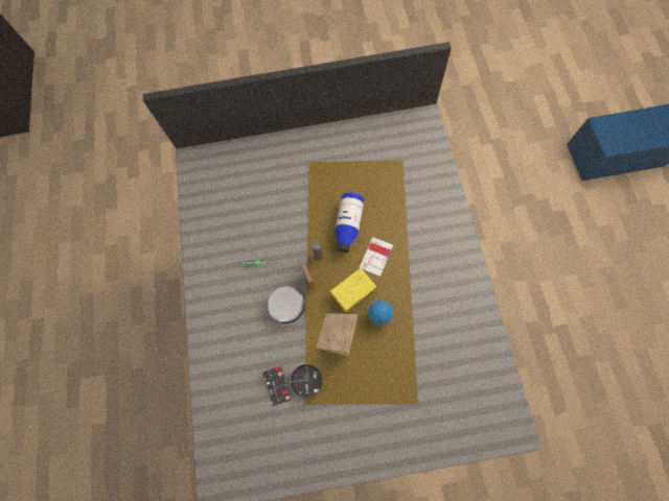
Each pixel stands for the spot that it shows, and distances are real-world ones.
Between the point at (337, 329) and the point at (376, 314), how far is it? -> ~9.4 centimetres
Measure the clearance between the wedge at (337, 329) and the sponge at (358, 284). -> ~1.2 centimetres
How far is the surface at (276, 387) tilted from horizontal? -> ~11°
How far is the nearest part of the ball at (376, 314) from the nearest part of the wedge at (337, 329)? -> ~2.7 centimetres
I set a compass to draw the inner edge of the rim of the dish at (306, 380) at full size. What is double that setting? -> ~6.9 centimetres
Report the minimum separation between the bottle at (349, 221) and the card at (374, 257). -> ~3.8 centimetres
